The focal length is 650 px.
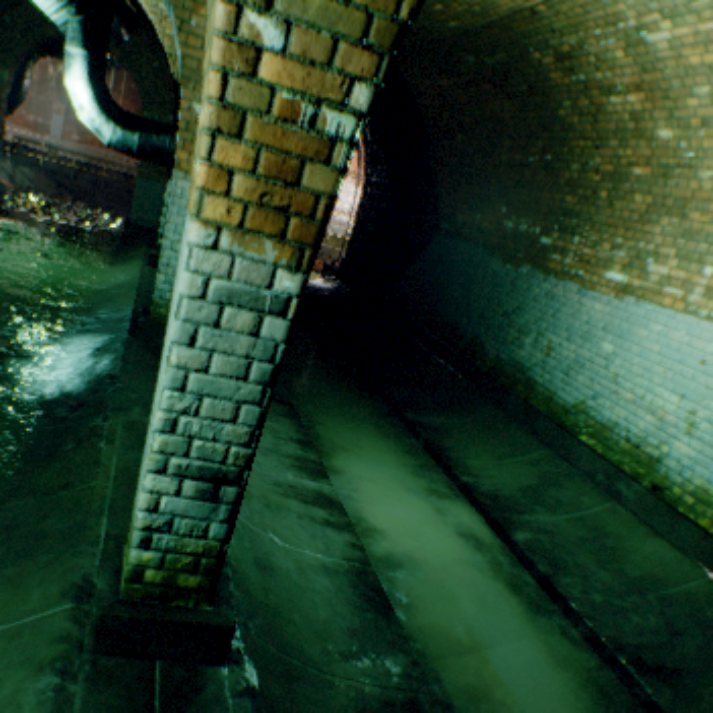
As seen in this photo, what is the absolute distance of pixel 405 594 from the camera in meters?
4.77

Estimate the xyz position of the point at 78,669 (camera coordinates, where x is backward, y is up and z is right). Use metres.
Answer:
(-2.48, -1.33, -1.18)

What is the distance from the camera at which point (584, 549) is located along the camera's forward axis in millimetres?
6140

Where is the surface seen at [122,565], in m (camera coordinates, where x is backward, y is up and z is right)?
(-2.88, -1.00, -1.12)

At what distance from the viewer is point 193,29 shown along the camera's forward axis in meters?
6.37

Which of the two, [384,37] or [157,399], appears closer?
[384,37]

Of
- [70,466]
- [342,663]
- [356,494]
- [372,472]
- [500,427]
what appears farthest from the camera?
[500,427]

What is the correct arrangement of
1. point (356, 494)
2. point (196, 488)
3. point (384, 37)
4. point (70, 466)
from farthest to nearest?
point (356, 494)
point (70, 466)
point (196, 488)
point (384, 37)

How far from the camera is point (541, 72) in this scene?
8.63 m

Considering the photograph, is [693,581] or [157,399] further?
[693,581]

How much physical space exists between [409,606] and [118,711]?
2.67 metres

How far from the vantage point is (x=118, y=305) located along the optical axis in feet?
29.3

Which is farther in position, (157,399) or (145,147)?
(145,147)

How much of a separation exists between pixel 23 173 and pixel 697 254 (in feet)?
87.0

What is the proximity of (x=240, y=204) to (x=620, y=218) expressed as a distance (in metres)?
6.70

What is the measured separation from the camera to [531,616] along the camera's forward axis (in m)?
5.05

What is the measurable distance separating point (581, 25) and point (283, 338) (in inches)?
248

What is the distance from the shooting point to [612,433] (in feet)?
24.3

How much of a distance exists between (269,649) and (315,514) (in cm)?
208

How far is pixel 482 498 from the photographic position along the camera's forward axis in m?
6.76

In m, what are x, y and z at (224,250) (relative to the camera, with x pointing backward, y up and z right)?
(-2.34, 0.36, -0.49)

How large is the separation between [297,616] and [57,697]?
163 cm

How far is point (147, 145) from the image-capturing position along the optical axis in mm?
10879
